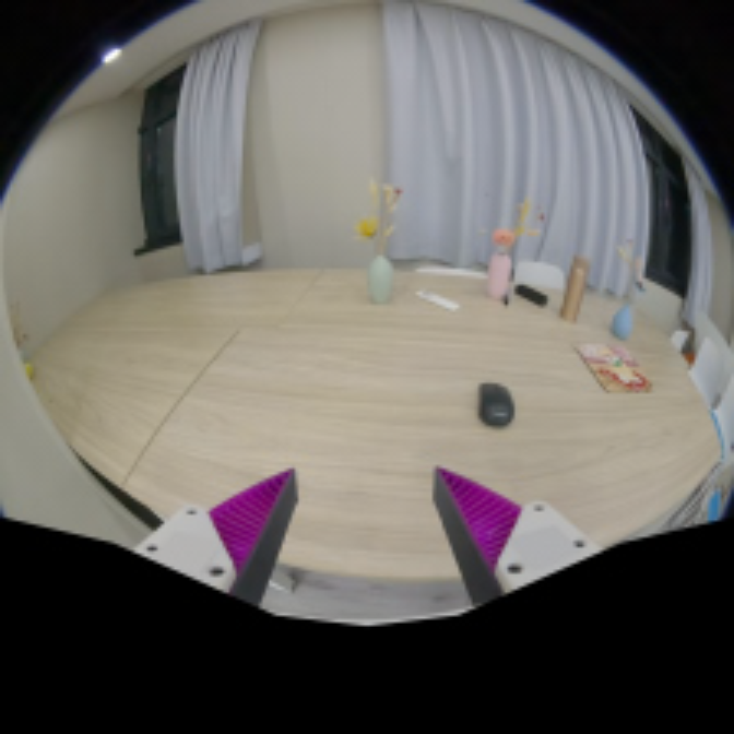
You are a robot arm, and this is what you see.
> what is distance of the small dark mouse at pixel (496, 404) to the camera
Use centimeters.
approximately 42.2 centimeters
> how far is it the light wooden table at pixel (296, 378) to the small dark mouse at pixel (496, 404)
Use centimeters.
approximately 35.8 centimeters
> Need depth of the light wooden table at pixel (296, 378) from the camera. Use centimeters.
approximately 53.1 centimeters
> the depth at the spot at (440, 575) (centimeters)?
approximately 24.7 centimeters
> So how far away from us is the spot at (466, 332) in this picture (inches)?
approximately 26.3 inches
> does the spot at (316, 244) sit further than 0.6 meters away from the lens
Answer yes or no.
yes
